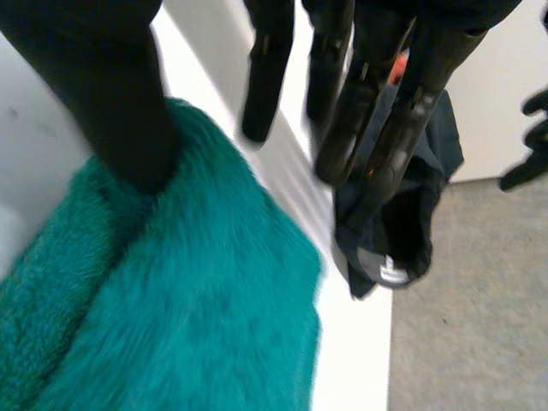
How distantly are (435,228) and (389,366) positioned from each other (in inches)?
13.28

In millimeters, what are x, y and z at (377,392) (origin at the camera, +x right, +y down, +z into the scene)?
(173, 310, 546)

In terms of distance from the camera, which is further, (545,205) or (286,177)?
(545,205)

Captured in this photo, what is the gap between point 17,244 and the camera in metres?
0.15

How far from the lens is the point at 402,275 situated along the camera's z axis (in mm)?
497

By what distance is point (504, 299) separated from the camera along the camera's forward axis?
0.63 meters

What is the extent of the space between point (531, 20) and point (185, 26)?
23.25 inches

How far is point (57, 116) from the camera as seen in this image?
0.552 ft

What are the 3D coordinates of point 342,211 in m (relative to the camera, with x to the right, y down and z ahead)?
(0.092, 0.012, 0.436)

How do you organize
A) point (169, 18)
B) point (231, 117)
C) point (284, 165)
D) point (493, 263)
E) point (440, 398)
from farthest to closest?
1. point (493, 263)
2. point (440, 398)
3. point (284, 165)
4. point (231, 117)
5. point (169, 18)

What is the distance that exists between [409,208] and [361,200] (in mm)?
83

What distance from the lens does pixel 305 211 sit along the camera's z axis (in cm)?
37.4

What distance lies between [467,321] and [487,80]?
457mm

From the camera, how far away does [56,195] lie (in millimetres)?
162

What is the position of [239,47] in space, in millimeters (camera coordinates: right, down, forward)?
(-30, -145, 313)

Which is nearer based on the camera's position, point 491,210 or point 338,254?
point 338,254

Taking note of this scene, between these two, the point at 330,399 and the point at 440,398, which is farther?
the point at 440,398

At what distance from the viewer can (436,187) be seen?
1.282ft

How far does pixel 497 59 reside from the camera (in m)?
0.60

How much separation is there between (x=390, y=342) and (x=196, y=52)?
0.63 meters

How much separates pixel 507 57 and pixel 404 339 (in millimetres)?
555

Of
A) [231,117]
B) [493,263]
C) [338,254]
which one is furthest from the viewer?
[493,263]

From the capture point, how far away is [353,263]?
16.44 inches
